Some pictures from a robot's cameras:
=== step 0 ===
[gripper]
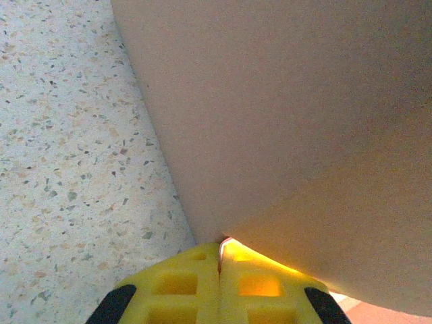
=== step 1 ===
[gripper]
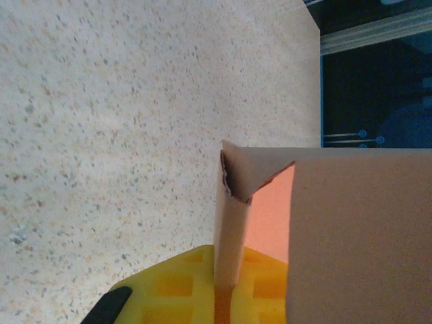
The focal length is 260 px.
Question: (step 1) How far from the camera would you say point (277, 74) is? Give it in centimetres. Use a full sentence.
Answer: Point (277, 74) is at a depth of 44.7 cm.

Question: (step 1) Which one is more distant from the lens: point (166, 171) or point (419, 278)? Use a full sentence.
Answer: Of point (166, 171) and point (419, 278), the one farther from the camera is point (166, 171).

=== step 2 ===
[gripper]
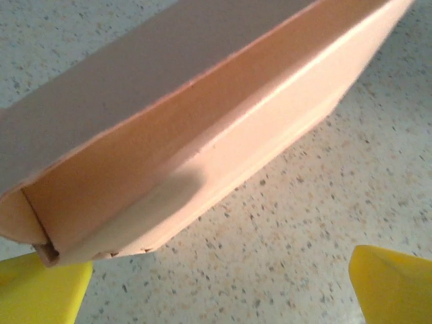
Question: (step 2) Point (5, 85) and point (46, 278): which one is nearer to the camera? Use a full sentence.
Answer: Between point (5, 85) and point (46, 278), the one that comes first in depth is point (46, 278).

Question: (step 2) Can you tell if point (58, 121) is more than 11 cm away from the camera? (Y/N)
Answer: N

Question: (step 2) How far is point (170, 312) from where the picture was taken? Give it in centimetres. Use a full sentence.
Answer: Point (170, 312) has a depth from the camera of 14.8 cm.

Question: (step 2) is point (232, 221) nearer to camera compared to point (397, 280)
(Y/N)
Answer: N

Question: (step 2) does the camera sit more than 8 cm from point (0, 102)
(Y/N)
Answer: Y

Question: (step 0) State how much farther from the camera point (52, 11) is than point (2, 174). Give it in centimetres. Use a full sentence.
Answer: The difference in camera distance, point (52, 11) minus point (2, 174), is 4.4 cm.

